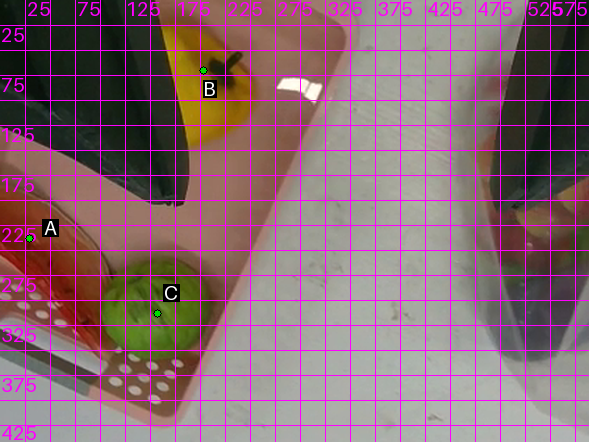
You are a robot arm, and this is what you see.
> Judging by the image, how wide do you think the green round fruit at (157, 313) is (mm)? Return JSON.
{"value_mm": 72}
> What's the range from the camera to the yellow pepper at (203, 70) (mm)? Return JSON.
{"value_mm": 351}
